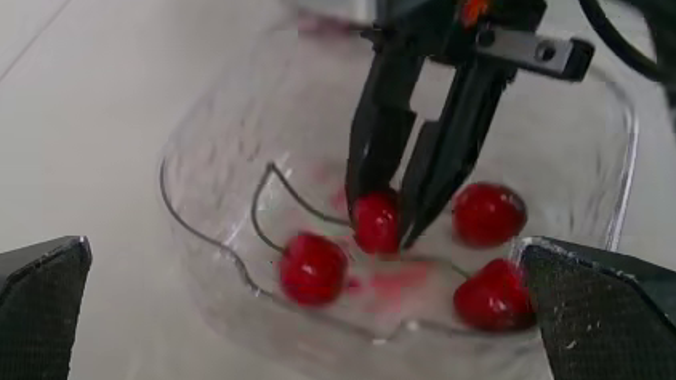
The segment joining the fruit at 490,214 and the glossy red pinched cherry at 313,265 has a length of 3.1 in.
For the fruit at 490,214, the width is 1.1 in.
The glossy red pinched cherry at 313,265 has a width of 1.1 in.
